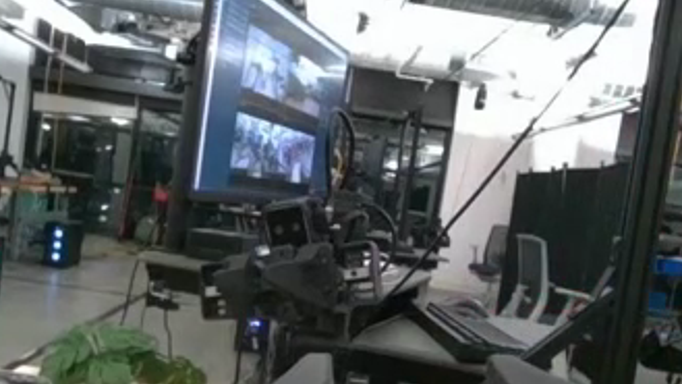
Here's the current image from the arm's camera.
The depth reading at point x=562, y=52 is 5.69 metres.
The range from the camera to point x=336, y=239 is 0.68 metres.
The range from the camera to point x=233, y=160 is 1.31 metres.
